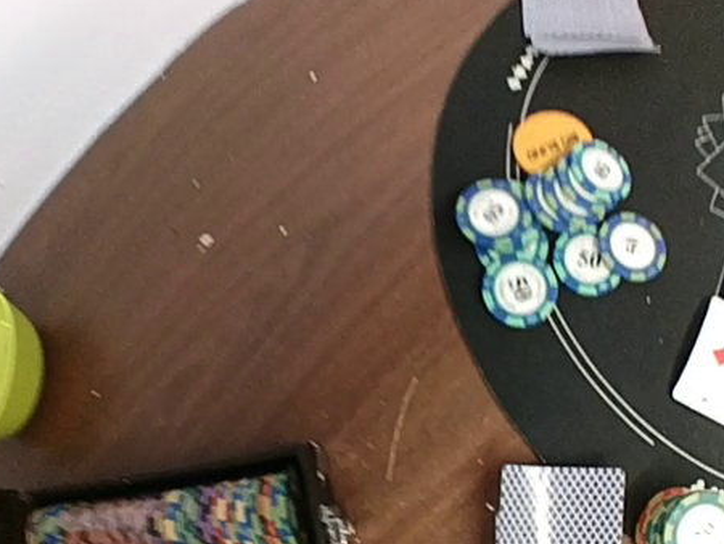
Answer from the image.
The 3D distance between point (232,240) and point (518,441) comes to 211 mm.
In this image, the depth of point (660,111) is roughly 296 mm.
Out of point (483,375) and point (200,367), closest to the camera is point (483,375).
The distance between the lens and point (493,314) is 276 mm.
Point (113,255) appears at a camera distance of 366 mm.
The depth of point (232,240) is 340 mm.
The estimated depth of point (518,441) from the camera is 254 mm.
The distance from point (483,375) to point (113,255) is 270 mm.
